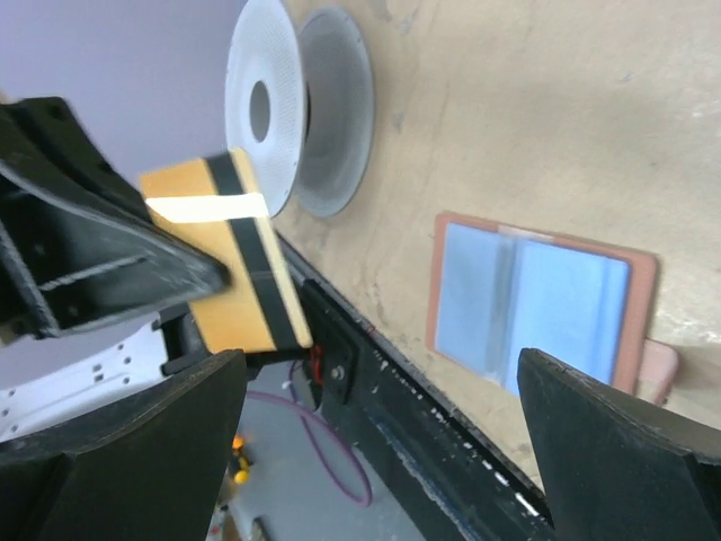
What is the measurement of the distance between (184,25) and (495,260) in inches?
20.93

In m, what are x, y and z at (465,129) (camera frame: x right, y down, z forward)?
(0.070, -0.094, 0.324)

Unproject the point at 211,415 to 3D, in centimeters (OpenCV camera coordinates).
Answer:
(-3.6, 3.5, 11.9)

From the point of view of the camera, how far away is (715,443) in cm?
7.2

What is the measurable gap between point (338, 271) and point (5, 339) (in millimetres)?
315

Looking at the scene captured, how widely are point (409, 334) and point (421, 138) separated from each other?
15.6 centimetres

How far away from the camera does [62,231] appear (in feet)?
0.699

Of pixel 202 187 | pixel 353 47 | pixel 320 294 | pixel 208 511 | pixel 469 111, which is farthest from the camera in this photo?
pixel 320 294

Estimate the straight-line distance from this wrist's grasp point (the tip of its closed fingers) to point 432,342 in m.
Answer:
0.227

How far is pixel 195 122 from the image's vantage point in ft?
2.222

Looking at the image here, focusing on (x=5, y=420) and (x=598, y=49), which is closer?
(x=598, y=49)

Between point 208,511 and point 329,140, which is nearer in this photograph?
point 208,511

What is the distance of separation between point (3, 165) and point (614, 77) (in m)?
0.271

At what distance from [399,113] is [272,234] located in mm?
224

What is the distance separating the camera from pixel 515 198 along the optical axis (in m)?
0.294

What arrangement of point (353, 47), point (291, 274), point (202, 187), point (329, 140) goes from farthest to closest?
point (291, 274) > point (329, 140) > point (353, 47) > point (202, 187)

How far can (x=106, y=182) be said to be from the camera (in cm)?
22.1

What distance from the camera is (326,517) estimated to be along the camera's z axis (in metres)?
0.565

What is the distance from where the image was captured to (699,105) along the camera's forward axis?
202 mm

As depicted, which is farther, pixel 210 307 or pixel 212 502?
pixel 210 307

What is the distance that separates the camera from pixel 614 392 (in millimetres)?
101

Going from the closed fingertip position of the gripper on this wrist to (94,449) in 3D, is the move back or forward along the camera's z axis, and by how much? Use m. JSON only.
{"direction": "back", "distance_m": 0.075}

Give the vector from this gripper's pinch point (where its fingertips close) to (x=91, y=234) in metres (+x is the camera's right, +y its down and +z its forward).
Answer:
(-0.119, -0.043, 0.063)

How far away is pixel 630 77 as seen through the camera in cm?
22.6

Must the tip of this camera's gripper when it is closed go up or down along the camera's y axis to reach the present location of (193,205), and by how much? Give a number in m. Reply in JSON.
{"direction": "up", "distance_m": 0.055}

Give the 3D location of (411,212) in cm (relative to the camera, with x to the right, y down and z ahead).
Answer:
(4.1, -4.5, 38.4)

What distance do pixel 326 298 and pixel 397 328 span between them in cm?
12.8
